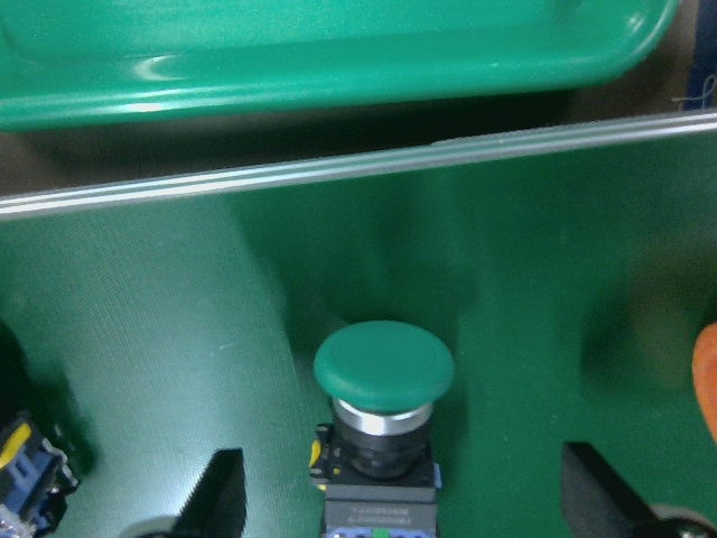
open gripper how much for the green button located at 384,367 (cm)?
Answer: 3.8 cm.
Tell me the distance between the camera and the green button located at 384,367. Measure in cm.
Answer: 14.0 cm.
